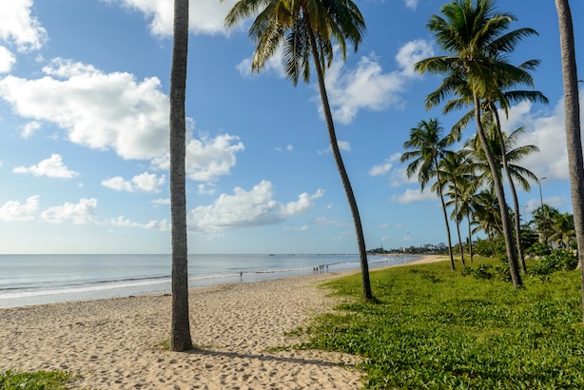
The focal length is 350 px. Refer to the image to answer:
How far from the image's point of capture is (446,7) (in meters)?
15.7

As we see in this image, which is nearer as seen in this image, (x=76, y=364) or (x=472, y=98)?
(x=76, y=364)

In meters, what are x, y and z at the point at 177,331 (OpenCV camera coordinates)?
(-2.53, 3.01, 7.74)

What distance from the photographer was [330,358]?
696cm

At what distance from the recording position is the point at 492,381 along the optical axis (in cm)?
517

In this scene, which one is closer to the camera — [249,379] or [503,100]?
[249,379]

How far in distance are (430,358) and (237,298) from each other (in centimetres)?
1448

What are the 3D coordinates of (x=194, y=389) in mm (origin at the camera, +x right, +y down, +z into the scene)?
(-1546, 3087, 5575)

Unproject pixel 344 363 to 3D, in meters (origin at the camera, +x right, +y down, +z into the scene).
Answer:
(0.99, 3.16, 6.57)

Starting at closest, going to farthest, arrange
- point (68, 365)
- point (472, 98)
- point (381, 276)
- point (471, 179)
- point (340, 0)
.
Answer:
point (68, 365), point (340, 0), point (472, 98), point (381, 276), point (471, 179)

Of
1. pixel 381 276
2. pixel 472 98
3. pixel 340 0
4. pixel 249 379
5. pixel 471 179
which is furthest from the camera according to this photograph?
pixel 471 179

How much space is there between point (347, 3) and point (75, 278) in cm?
4768

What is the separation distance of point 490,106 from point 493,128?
14.5 feet

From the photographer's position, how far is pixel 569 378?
16.7ft

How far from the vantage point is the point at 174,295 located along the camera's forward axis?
7837 millimetres

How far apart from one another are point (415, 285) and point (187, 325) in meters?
14.1

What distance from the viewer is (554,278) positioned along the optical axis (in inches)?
612

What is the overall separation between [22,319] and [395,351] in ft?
50.8

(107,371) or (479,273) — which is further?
(479,273)

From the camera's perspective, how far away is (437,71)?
17.0 m

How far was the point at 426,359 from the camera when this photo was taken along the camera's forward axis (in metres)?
6.15

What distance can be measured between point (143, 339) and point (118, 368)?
2.80 m

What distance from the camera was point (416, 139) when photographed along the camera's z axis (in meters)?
29.2
